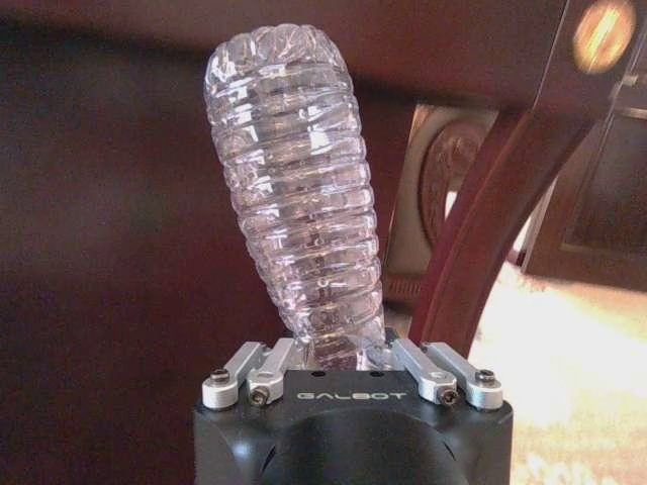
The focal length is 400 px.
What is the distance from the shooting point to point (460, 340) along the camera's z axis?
1.448 ft

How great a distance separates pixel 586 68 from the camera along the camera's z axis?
29.7 centimetres

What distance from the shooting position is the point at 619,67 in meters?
0.299

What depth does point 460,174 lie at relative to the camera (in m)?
1.127

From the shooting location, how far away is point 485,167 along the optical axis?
363 mm

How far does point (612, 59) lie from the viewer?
0.970ft

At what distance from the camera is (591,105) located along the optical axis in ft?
1.025

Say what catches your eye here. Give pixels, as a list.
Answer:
- clear ribbed plastic bottle (299,181)

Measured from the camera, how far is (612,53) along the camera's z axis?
29.4cm
